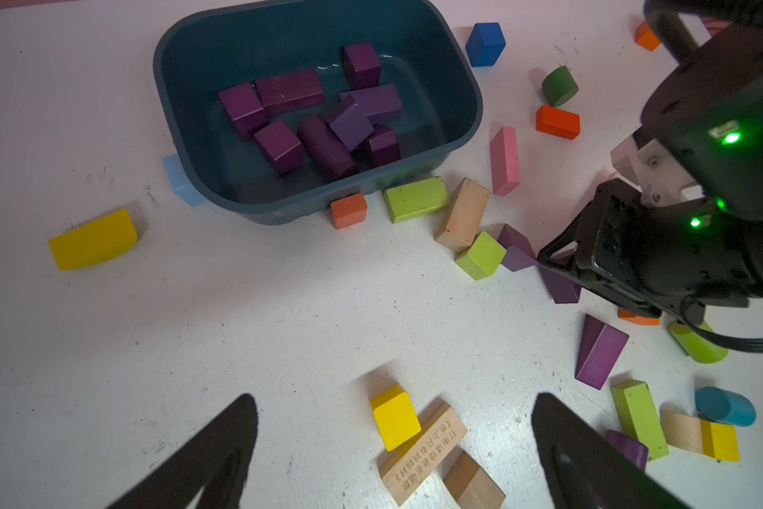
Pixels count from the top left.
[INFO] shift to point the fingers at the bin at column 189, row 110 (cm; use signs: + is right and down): (-16, -8)
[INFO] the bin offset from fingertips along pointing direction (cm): 19
